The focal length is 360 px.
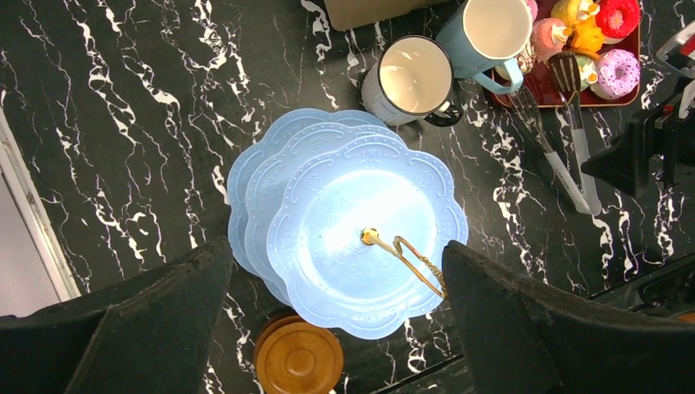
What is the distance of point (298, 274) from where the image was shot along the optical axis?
259mm

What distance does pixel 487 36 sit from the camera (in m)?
0.389

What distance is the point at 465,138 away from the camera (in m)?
0.506

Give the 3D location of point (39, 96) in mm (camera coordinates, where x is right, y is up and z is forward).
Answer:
(-359, 124, 417)

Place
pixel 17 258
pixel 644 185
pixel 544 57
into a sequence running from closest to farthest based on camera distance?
pixel 644 185
pixel 17 258
pixel 544 57

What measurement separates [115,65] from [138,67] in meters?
0.027

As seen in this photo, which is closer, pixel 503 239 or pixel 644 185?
pixel 644 185

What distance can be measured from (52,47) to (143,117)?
0.128 m

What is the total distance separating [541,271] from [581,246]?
0.255 ft

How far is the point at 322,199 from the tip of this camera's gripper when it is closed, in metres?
0.115

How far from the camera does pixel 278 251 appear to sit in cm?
25.5

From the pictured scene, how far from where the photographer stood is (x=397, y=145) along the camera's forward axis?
264 millimetres

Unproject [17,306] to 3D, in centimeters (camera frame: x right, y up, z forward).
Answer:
(-38.8, -12.7, 42.1)

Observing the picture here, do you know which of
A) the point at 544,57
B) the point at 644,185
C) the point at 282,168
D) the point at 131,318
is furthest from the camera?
the point at 544,57

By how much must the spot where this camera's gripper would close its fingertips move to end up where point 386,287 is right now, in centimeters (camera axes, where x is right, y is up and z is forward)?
(3.8, -5.2, 13.3)

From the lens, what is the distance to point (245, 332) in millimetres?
470

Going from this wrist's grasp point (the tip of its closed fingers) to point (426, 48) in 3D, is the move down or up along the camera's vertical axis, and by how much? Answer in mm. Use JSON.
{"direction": "up", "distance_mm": 185}

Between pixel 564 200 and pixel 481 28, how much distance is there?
0.999 feet

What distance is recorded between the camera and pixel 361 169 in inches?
10.44

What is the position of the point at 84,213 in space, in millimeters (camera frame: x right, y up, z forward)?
(-316, -16, 431)

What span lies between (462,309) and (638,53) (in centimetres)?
61.6

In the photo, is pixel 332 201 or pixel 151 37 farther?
pixel 151 37

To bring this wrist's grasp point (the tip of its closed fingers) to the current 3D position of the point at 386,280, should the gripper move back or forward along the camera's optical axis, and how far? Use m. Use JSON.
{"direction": "forward", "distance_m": 0.133}

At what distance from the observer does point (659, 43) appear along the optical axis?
1.802 feet

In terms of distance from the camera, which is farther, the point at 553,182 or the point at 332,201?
the point at 553,182

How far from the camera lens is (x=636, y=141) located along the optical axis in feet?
1.178

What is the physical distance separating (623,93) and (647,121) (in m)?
0.212
